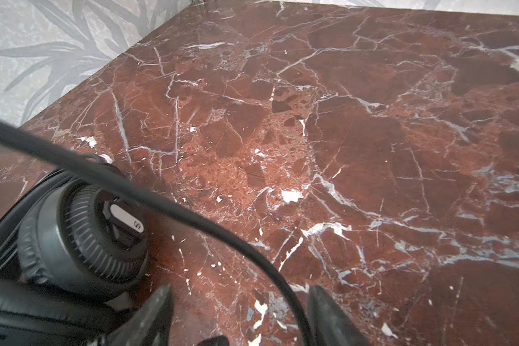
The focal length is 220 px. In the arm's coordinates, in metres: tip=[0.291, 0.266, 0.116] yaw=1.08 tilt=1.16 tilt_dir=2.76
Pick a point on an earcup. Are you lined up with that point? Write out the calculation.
Earcup: at (14, 302)
Going straight down, the gripper lands at: (268, 325)
Error right in the image ≈ -0.144 m
Error up in the image ≈ 0.008 m
Image right, in the arm's axes = (cos(yaw), sin(yaw)) = (cos(1.08), sin(1.08)) = (0.471, 0.882)
Image up, in the arm's axes = (-sin(yaw), cos(yaw)) = (-0.882, 0.471)
Move = error right * image right + error up * image up = -0.144 * (0.471, 0.882) + 0.008 * (-0.882, 0.471) = (-0.075, -0.123) m
Target = tip + move = (0.291, 0.266) + (-0.075, -0.123) = (0.216, 0.143) m
Distance to move = sqrt((-0.075)^2 + (-0.123)^2) = 0.144 m
Lined up (within 0.02 m)? 0.144 >= 0.02, so no
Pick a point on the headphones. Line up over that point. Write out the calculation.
Headphones: at (69, 239)
Going straight down, the gripper lands at: (268, 325)
Error right in the image ≈ -0.122 m
Error up in the image ≈ 0.043 m
Image right, in the arm's axes = (cos(yaw), sin(yaw)) = (cos(1.08), sin(1.08)) = (0.471, 0.882)
Image up, in the arm's axes = (-sin(yaw), cos(yaw)) = (-0.882, 0.471)
Move = error right * image right + error up * image up = -0.122 * (0.471, 0.882) + 0.043 * (-0.882, 0.471) = (-0.095, -0.087) m
Target = tip + move = (0.291, 0.266) + (-0.095, -0.087) = (0.196, 0.179) m
Distance to move = sqrt((-0.095)^2 + (-0.087)^2) = 0.129 m
Already lined up (within 0.02 m)? 0.129 >= 0.02, so no
